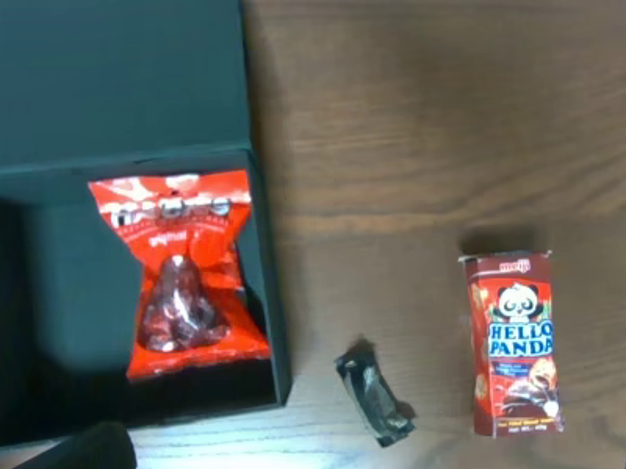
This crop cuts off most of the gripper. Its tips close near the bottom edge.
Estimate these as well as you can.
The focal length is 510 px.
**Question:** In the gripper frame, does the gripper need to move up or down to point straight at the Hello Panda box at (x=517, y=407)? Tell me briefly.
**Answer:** It's down.

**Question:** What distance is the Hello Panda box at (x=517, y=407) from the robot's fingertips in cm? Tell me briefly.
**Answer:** 32.2 centimetres in a straight line.

